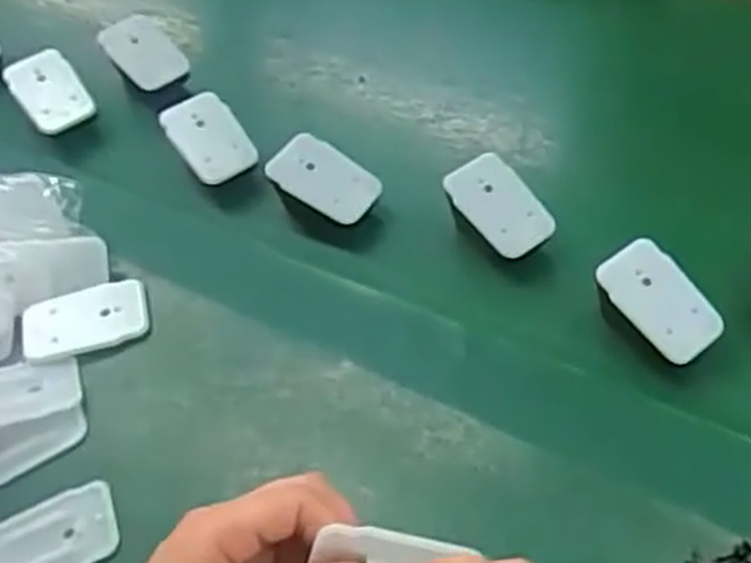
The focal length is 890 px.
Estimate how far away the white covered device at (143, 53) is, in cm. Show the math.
Edge pixels: (121, 19), (170, 85)
True span ≈ 6.3 cm
Span in pixels = √((170 − 121)² + (85 − 19)²) = 82 px
Distance from the camera = focal length × true span ÷ span in pixels = 890 × 6.3 ÷ 82 = 68.4 cm
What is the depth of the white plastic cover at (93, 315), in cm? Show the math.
Edge pixels: (22, 335), (147, 307)
True span ≈ 7.6 cm
Span in pixels = √((147 − 22)² + (335 − 307)²) = 128 px
Distance from the camera = focal length × true span ÷ span in pixels = 890 × 7.6 ÷ 128 = 52.8 cm
